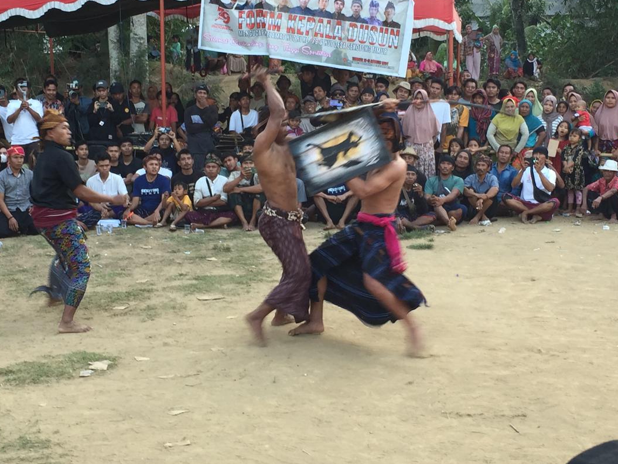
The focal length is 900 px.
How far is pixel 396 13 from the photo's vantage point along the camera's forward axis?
12911 mm

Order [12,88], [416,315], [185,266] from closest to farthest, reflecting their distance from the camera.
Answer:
[416,315], [185,266], [12,88]

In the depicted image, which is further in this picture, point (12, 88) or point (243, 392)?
point (12, 88)

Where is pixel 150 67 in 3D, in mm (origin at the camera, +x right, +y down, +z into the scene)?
(-3526, -3657, 19943)

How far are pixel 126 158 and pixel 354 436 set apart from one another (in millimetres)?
8343

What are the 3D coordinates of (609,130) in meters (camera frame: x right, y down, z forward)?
(4.27, -1.44, 12.76)

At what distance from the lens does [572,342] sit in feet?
21.5

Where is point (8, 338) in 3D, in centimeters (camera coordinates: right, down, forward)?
(-229, 81, 685)

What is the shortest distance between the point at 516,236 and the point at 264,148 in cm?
532

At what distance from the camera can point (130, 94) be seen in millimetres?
14515

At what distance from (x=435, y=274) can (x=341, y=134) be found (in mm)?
3133

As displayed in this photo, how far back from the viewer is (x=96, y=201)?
6.98 m

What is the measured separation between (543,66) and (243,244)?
14498 mm

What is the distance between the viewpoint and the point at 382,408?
5.31 metres

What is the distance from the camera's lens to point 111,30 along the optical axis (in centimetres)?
1727

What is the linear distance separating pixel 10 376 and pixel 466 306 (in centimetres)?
370

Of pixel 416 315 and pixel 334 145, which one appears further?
pixel 416 315

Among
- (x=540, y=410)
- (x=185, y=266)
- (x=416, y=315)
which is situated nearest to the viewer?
(x=540, y=410)

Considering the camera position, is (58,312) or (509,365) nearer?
(509,365)

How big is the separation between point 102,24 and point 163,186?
5.60 meters

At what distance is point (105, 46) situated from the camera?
2004cm

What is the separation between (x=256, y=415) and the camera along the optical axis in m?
5.22

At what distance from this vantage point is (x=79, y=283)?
22.7 feet
